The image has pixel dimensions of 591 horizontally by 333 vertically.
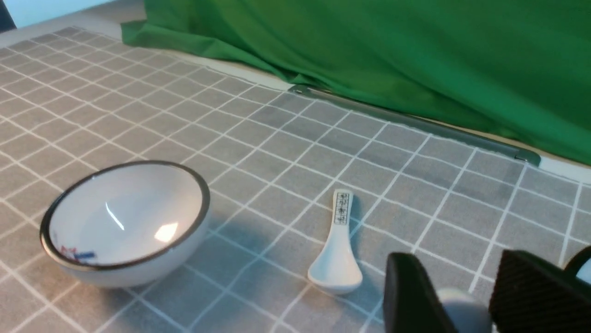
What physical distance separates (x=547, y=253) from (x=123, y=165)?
340 mm

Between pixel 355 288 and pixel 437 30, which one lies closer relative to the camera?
pixel 355 288

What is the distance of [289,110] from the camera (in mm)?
500

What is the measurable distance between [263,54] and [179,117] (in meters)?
0.16

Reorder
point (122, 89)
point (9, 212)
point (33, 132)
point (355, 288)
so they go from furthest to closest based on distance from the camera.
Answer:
point (122, 89) > point (33, 132) > point (9, 212) > point (355, 288)

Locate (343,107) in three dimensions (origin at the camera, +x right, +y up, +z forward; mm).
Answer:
(47, 80, 503)

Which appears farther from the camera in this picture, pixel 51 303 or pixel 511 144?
pixel 511 144

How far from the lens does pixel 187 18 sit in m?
0.64

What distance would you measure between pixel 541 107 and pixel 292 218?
0.892ft

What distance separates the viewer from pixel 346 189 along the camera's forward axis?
38.1 cm

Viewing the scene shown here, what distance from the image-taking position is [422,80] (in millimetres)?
464

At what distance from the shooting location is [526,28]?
1.295 feet

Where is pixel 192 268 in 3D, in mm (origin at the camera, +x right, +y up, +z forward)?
(-85, -71, 320)

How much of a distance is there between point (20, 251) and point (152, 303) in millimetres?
129

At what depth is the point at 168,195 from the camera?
33.5 cm

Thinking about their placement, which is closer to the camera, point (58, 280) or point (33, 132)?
point (58, 280)

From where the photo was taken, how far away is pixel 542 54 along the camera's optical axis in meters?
0.40

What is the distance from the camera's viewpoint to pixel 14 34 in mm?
720

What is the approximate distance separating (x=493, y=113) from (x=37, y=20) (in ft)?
2.81

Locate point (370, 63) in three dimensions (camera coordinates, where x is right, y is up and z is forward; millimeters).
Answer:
(80, 132, 499)

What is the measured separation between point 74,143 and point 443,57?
0.41m

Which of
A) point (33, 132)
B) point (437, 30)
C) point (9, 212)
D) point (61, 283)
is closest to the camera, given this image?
point (61, 283)

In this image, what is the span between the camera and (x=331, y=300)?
0.29 metres
